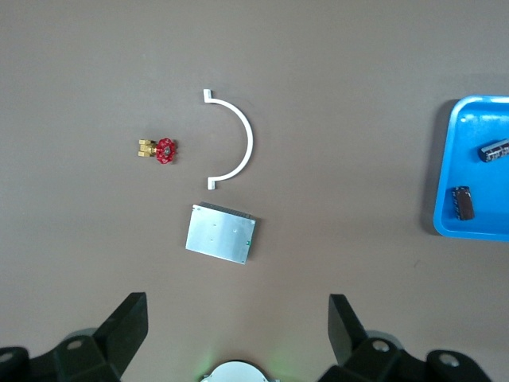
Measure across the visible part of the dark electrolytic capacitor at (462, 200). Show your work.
True size: about 6.5 cm
Endpoints: (460, 186), (466, 220)
Size in the image = sqrt((466 - 460)^2 + (220 - 186)^2) = 35 px
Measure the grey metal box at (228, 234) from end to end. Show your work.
True size: about 12.9 cm
Endpoints: (190, 224), (250, 240)
Size in the image = sqrt((250 - 190)^2 + (240 - 224)^2) = 62 px
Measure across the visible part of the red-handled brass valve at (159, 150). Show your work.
True size: about 7.3 cm
Endpoints: (139, 150), (175, 150)
Size in the image = 175 - 139 = 36 px
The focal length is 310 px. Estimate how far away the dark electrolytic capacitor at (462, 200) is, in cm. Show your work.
Distance from the camera = focal length * true size / size in the image = 310 * 6.5 / 35 = 57.6 cm
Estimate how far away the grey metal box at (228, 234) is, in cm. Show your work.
Distance from the camera = focal length * true size / size in the image = 310 * 12.9 / 62 = 64.5 cm
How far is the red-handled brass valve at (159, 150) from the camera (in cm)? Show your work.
Distance from the camera = focal length * true size / size in the image = 310 * 7.3 / 36 = 62.9 cm
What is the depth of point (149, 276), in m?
0.708
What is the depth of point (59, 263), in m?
0.725
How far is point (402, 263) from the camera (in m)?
0.641
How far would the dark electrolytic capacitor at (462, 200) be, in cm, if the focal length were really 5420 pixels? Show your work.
Distance from the camera = focal length * true size / size in the image = 5420 * 6.5 / 35 = 1006.6 cm
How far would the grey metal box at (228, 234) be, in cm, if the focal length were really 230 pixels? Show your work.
Distance from the camera = focal length * true size / size in the image = 230 * 12.9 / 62 = 47.9 cm
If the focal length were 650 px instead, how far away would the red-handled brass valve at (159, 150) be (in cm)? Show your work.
Distance from the camera = focal length * true size / size in the image = 650 * 7.3 / 36 = 131.8 cm
